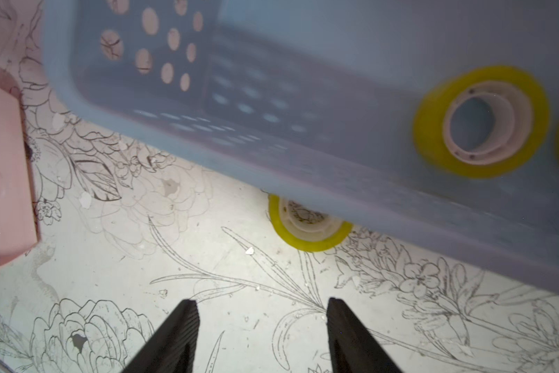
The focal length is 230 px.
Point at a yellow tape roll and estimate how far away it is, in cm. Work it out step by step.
Location: (511, 92)
Opposite edges: (461, 75), (503, 173)
Size in the image = sqrt((503 - 461)^2 + (173 - 75)^2) = 107 px
Real size: about 4.9 cm
Depth = focal length * real size / size in the image = 230 * 4.9 / 107 = 10.5 cm
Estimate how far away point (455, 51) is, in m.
0.123
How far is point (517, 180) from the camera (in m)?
0.125
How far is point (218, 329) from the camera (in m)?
0.169
